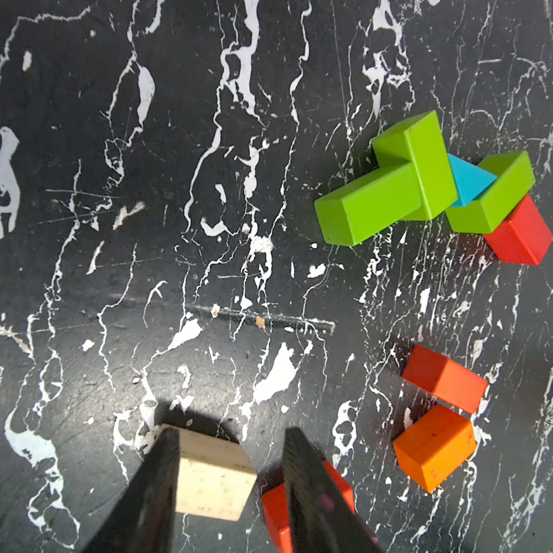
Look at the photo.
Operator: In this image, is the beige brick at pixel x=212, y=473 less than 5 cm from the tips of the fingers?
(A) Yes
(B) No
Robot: B
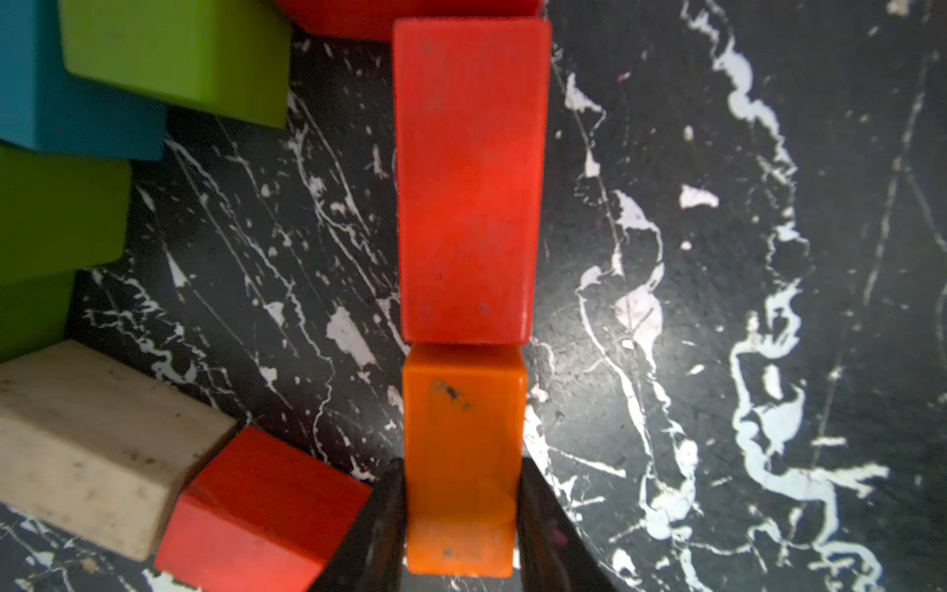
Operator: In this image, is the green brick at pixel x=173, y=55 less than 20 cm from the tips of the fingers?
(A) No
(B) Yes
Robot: B
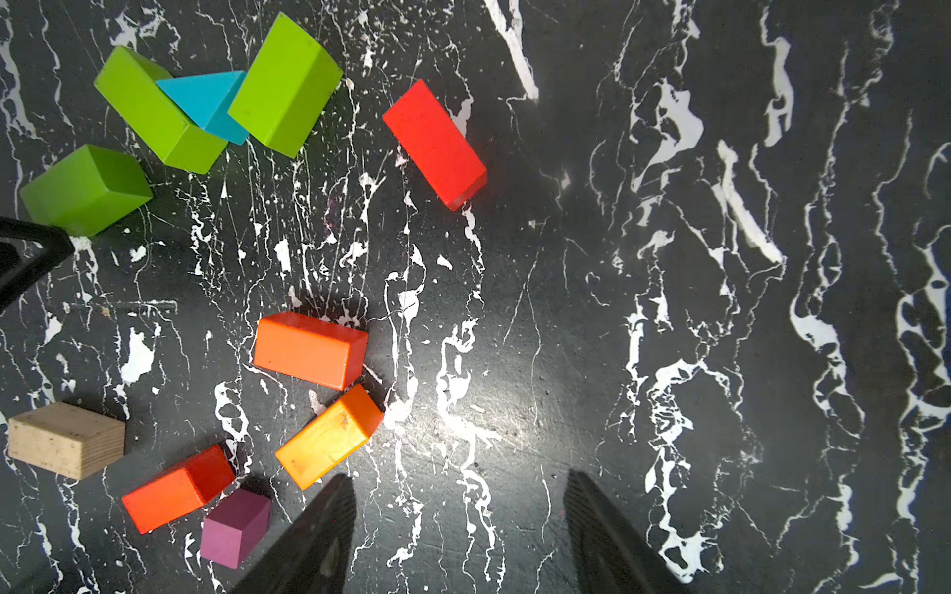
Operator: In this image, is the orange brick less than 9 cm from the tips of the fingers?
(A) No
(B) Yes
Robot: A
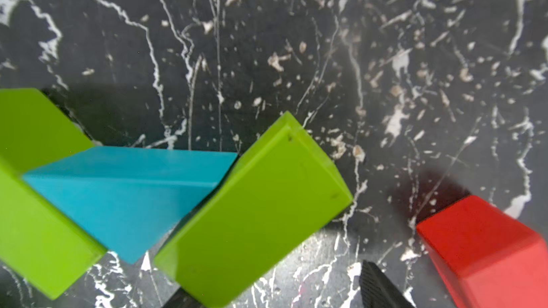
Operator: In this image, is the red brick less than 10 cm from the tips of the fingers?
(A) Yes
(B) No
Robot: A
